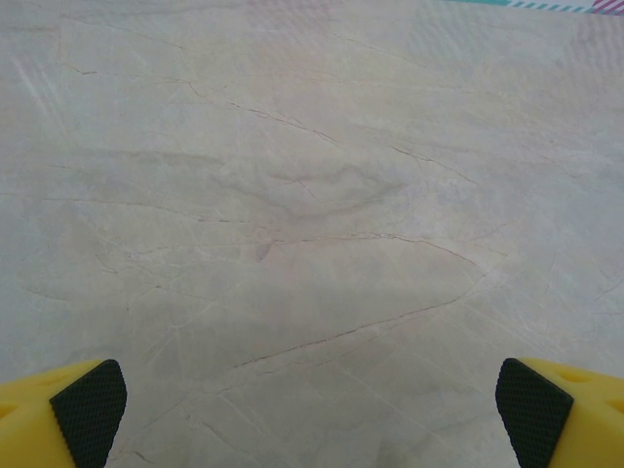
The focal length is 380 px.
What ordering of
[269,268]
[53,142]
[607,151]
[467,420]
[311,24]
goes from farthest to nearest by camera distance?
[311,24] → [607,151] → [53,142] → [269,268] → [467,420]

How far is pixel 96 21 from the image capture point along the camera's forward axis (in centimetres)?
27.8

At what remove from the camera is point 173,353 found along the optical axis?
5.69 inches

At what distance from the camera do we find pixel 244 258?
171 millimetres

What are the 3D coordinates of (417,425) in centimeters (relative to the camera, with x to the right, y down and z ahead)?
(4.0, 6.8, 13.6)

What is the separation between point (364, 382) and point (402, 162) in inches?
4.88

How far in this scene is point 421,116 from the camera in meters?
0.241

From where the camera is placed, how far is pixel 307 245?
178mm

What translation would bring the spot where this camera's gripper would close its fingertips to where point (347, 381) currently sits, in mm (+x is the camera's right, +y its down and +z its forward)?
(15, 20, 50)

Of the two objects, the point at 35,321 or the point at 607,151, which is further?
the point at 607,151

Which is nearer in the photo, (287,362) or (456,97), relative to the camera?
(287,362)

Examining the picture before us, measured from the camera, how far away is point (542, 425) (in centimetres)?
7.7

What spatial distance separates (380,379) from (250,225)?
8.9 cm

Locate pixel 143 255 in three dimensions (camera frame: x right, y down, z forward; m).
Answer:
(-0.072, 0.009, 0.168)

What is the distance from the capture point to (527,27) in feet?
1.065

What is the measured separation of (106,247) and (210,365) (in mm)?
73

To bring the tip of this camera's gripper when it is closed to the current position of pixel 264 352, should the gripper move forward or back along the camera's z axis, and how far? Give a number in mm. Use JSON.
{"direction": "forward", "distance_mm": 55}

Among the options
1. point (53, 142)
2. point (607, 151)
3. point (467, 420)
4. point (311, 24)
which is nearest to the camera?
point (467, 420)

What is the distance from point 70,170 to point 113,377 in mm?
145

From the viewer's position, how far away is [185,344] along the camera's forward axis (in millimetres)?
147

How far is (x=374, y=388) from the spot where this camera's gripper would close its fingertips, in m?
0.060

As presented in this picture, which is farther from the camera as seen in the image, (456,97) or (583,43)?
(583,43)

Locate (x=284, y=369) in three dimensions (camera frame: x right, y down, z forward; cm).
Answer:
(-0.8, 5.1, 14.4)

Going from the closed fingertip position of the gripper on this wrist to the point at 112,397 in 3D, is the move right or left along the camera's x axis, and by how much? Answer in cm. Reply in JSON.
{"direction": "left", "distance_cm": 4.6}

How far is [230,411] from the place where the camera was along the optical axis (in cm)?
13.4

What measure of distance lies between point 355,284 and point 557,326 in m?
0.088

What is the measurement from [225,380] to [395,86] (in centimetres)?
21.3
